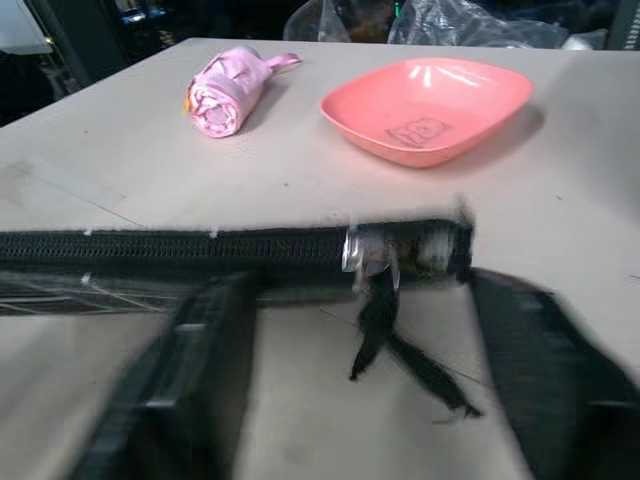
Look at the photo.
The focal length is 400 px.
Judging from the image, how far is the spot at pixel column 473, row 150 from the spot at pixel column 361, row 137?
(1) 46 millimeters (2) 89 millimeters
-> (2) 89 millimeters
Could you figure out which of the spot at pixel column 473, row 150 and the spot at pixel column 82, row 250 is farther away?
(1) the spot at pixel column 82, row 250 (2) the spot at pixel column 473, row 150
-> (2) the spot at pixel column 473, row 150
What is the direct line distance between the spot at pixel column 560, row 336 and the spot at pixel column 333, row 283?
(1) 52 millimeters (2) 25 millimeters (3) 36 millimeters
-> (1) 52 millimeters
